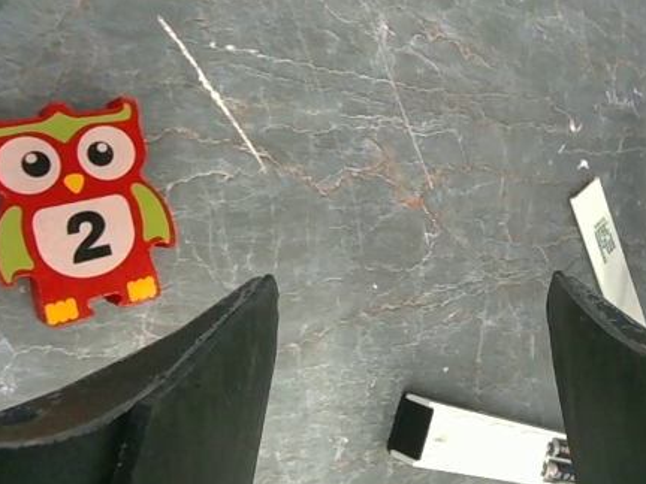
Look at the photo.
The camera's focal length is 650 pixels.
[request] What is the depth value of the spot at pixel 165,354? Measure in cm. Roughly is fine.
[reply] 10 cm
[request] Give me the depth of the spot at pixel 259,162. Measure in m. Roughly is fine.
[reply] 0.27 m
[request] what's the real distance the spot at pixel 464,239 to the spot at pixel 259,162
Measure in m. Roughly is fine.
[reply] 0.12 m
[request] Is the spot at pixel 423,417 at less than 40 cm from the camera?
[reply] yes
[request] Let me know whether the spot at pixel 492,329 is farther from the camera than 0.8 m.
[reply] no
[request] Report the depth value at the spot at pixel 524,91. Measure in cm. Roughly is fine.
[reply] 34 cm
